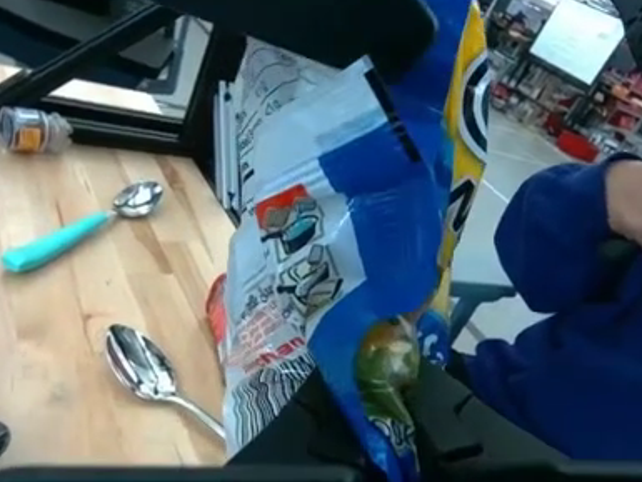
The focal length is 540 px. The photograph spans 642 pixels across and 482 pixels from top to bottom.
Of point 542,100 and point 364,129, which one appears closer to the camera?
point 364,129

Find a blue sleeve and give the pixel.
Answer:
[561,239]

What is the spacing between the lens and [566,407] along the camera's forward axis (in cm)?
66.3

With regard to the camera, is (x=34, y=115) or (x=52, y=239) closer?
(x=52, y=239)

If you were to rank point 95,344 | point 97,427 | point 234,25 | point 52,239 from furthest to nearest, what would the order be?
1. point 52,239
2. point 95,344
3. point 97,427
4. point 234,25

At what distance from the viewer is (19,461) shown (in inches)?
11.49

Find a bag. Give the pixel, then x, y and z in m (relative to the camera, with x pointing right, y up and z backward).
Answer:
(341,235), at (0.003, 0.001, -0.079)

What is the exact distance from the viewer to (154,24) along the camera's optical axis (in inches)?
22.19

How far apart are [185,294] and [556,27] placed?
504.8cm

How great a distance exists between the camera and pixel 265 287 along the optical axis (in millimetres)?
88

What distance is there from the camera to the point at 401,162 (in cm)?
7.8

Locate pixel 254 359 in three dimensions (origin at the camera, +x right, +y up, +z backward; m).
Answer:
(-0.011, -0.020, -0.091)

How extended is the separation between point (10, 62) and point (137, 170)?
1270 mm

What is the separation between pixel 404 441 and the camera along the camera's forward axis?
0.230 feet

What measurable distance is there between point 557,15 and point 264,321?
533.7 cm

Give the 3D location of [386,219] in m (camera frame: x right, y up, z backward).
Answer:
(0.009, 0.003, -0.078)

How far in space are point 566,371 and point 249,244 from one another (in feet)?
2.254

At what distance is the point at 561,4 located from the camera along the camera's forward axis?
15.266ft

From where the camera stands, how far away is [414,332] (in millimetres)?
81
